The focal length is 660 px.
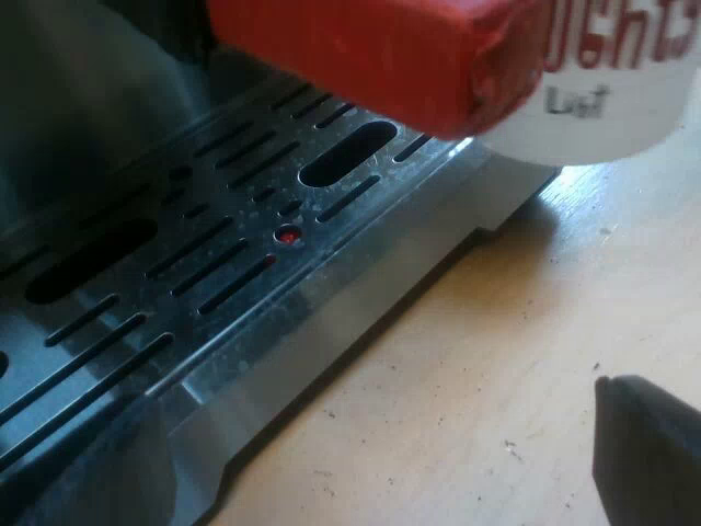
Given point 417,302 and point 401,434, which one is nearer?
point 401,434

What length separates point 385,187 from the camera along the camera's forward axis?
27.4 cm

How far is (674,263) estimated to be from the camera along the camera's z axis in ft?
1.01

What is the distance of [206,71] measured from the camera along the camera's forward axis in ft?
1.04

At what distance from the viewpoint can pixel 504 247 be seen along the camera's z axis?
325mm

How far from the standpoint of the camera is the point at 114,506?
0.321ft

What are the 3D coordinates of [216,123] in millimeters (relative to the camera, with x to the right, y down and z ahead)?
(-69, -75, 322)

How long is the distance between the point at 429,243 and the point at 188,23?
0.621 ft

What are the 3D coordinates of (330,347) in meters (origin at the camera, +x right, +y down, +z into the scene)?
(-0.011, 0.026, 0.253)

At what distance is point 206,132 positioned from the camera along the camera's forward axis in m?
0.32

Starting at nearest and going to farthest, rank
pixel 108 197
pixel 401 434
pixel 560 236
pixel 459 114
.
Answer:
pixel 459 114
pixel 401 434
pixel 108 197
pixel 560 236

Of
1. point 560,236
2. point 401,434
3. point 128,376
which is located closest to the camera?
point 128,376

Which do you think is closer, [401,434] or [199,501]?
[199,501]

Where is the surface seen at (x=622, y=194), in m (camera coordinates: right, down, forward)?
(0.136, -0.044, 0.346)

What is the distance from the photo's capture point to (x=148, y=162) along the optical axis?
303 mm

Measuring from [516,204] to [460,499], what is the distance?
0.15 meters

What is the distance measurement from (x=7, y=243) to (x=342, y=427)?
0.15 m

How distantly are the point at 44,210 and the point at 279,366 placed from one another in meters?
0.13

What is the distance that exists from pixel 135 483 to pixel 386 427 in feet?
0.53

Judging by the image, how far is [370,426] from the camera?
0.26 m

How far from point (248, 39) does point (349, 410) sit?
0.626 ft

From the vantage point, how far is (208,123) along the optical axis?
32.2 centimetres

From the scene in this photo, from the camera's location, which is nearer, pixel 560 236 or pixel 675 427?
pixel 675 427
